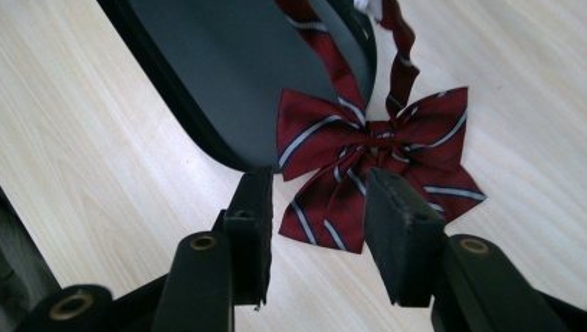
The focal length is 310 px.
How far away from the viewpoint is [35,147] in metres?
0.295

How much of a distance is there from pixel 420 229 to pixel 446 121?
16.2cm

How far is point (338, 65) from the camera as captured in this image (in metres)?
0.175

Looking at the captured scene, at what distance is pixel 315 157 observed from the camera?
0.201 m

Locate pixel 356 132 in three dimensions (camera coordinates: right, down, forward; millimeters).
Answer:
(39, -21, 195)

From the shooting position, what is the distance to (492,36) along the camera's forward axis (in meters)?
0.225

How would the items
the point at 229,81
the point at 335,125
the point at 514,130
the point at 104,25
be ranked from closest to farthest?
the point at 335,125
the point at 514,130
the point at 229,81
the point at 104,25

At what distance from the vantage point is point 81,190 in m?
0.284

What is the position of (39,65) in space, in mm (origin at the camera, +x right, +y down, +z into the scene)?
(-246, -98, 297)

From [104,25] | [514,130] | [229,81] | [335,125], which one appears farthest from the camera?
[104,25]

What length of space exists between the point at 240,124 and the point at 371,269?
0.153 metres

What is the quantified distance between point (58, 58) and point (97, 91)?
0.184ft

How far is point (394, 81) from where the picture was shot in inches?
6.43

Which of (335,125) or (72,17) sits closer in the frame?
(335,125)

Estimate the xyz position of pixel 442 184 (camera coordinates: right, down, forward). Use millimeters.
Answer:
(106, 13, 223)

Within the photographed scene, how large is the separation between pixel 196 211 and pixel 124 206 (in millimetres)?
70

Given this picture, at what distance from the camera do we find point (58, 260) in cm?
28.6

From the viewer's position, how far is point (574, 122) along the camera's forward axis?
8.40 inches

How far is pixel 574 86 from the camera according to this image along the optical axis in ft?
0.703

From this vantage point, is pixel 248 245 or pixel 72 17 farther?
pixel 72 17

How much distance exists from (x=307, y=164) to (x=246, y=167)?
0.224ft

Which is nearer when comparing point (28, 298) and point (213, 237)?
point (213, 237)
